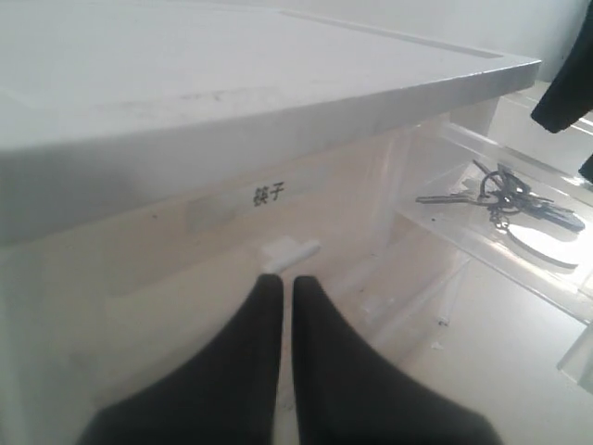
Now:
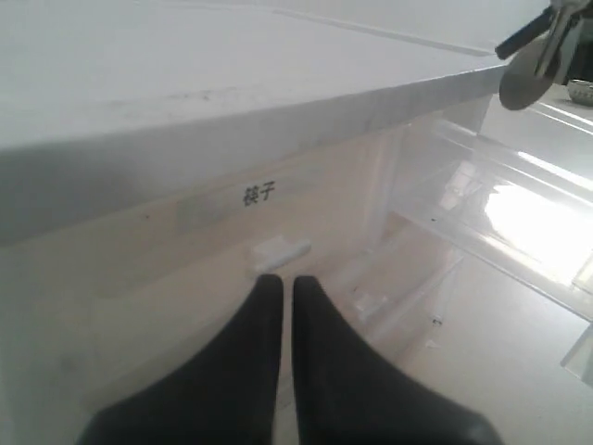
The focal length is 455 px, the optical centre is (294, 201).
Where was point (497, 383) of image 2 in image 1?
[499, 386]
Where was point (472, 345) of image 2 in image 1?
[474, 348]
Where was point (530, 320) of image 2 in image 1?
[533, 324]
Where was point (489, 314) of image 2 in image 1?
[492, 318]
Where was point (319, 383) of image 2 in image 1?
on the gripper
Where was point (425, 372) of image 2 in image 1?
[428, 373]
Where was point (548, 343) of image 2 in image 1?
[550, 347]
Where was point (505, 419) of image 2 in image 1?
[506, 421]
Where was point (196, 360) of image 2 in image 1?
on the gripper
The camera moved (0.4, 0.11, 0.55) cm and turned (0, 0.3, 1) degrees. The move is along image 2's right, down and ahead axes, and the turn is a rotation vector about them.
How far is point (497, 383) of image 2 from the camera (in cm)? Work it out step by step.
Match in image 1: (499, 386)
Lens distortion: small
Corrected for the turn = (499, 386) rotated by (0, -0.3, -1) degrees = (499, 382)
Disparity in x = 499 - 497 = 2 px, too small to triangulate
Depth: about 36.3 cm
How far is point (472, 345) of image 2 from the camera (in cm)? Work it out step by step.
Match in image 1: (474, 348)
Lens distortion: small
Corrected for the turn = (474, 348) rotated by (0, -0.3, -1) degrees = (474, 345)
Disparity in x = 474 - 472 = 2 px, too small to triangulate
Depth: about 39.8 cm
